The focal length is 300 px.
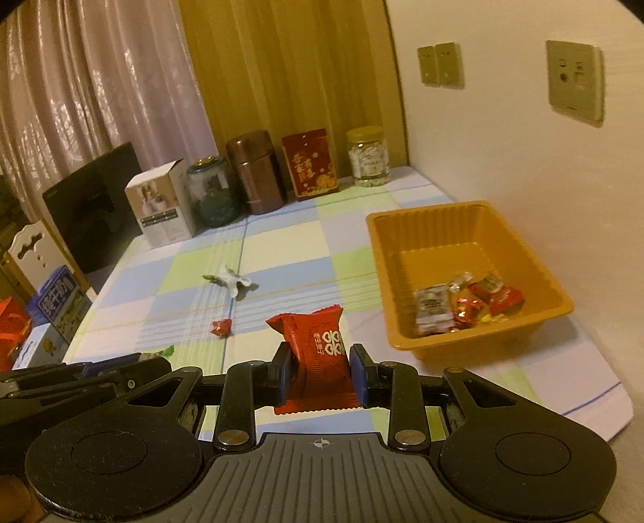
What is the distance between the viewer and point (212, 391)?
0.277 feet

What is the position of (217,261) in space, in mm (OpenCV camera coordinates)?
(-208, -36, 591)

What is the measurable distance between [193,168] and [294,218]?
0.282 m

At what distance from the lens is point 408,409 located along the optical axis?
69mm

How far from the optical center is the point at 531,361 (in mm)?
270

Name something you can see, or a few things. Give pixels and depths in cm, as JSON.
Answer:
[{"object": "orange tray", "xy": [519, 246], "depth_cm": 33.8}, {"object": "red snack packet", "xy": [318, 342], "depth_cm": 13.4}]

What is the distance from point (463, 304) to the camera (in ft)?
1.111

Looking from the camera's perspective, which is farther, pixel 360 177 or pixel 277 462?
pixel 360 177

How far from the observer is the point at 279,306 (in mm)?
443

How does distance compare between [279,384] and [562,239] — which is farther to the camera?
[562,239]

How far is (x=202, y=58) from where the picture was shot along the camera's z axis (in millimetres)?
551

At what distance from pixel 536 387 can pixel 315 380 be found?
0.890 ft

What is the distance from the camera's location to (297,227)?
24.69 inches

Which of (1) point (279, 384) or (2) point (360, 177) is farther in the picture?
(2) point (360, 177)

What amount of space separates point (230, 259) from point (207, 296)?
0.360 ft

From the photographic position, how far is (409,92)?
62.5 cm

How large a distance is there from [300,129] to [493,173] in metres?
0.486

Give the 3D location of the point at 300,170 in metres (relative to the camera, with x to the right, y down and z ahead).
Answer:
(-0.045, -0.254, 0.677)
